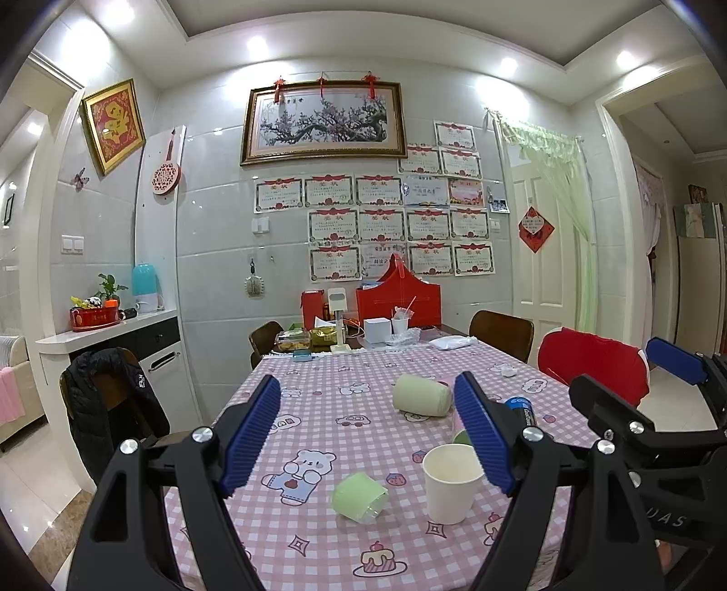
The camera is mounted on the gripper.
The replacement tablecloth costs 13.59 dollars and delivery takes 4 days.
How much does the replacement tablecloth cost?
The replacement tablecloth costs 13.59 dollars.
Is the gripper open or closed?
The gripper is open.
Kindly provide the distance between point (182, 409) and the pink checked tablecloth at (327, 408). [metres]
Around 1.26 m, point to point.
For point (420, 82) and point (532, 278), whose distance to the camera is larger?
It's point (532, 278).
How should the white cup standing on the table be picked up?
Gently by its sides, without squeezing hard
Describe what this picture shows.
A black gripper with blue pads reaches over a long dining table with a checked cloth and several cups, in a tiled room with certificates and a framed picture on the wall.
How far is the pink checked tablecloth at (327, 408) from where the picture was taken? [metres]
I'd say 0.59 m.
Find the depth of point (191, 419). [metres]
Somewhere near 1.36 m.
